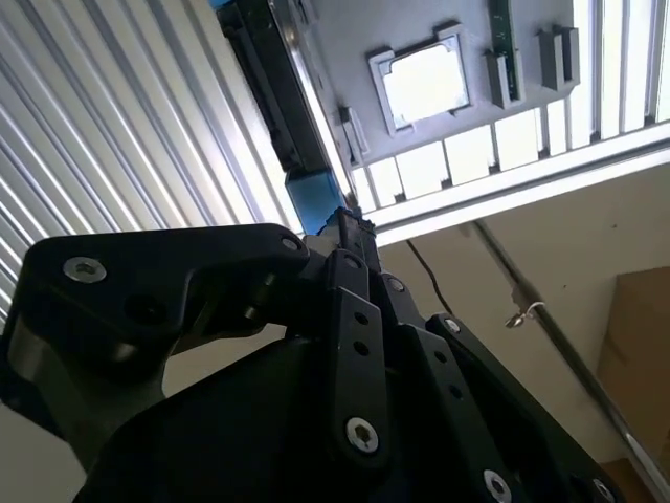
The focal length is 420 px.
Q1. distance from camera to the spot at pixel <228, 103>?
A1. 30.5 centimetres

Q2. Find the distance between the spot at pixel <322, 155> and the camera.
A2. 16.6 centimetres

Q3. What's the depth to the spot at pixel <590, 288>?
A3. 132.3 centimetres

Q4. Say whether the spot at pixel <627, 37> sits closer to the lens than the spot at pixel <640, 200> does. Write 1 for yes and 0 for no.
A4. 1

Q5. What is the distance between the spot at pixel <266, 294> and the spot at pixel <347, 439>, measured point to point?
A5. 5.1 centimetres

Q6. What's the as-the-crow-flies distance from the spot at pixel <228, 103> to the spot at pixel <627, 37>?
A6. 28.2 centimetres

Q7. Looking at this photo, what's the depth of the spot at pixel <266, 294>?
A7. 10.7 centimetres

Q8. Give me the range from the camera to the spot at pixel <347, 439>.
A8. 6.3 centimetres

